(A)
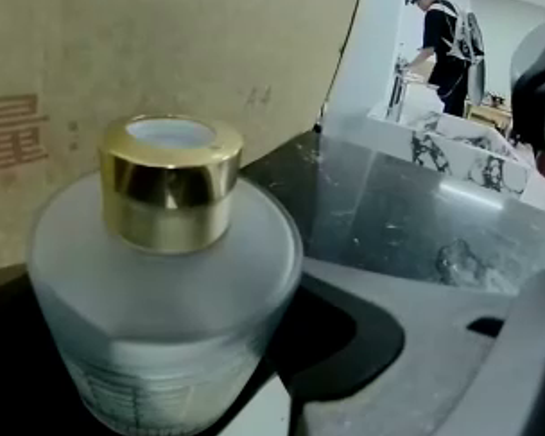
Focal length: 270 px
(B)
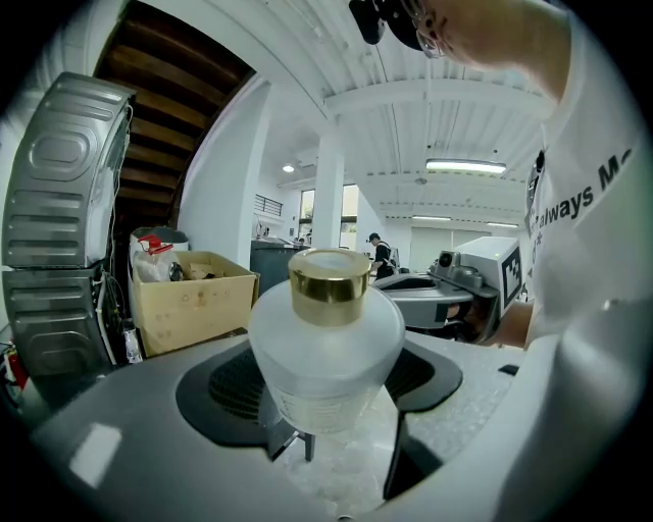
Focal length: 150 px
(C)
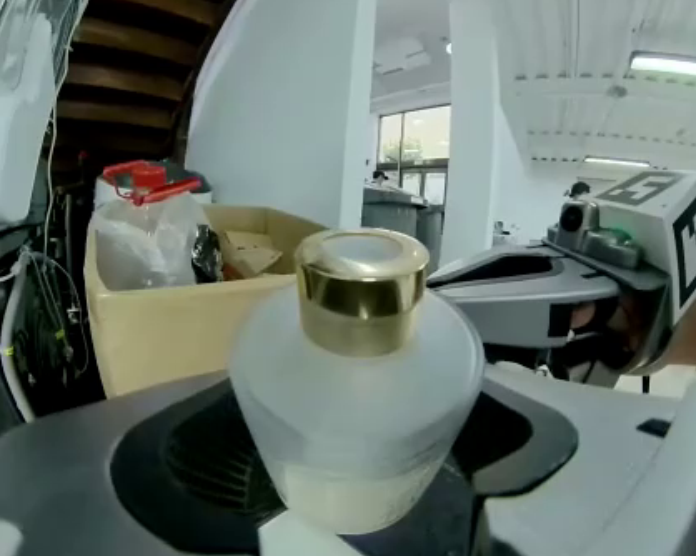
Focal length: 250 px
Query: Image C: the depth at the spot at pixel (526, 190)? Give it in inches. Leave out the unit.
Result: 193.6
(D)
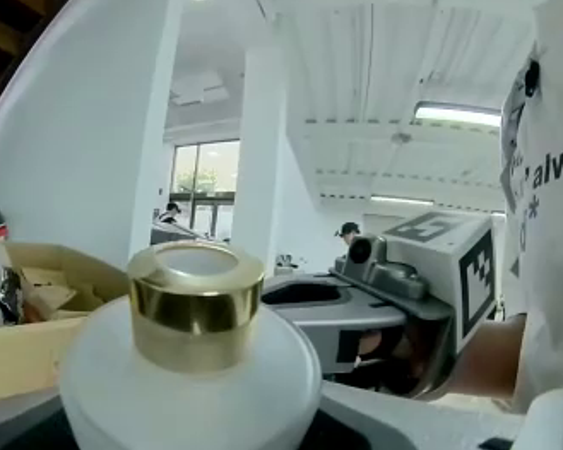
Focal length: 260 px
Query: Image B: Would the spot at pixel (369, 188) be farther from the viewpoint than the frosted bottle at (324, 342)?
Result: yes
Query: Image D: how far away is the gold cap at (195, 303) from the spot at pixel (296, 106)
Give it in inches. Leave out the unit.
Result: 131.3
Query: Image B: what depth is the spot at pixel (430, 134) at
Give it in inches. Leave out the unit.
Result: 60.5
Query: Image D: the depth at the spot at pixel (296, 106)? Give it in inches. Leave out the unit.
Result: 121.0
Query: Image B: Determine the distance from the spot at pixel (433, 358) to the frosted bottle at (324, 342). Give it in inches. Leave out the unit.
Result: 2.3
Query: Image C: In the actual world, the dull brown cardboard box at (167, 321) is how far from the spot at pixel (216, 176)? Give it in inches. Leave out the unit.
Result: 55.4
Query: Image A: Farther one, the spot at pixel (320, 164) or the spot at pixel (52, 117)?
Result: spot at pixel (320, 164)
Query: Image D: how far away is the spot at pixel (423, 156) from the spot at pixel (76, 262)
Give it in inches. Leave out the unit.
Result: 183.5
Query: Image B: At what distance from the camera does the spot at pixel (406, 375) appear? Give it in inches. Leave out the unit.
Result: 3.0
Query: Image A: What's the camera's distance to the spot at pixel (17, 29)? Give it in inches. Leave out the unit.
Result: 1.8
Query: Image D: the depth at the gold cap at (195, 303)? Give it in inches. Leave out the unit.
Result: 2.3
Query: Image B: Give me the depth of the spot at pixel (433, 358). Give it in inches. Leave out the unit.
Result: 2.5
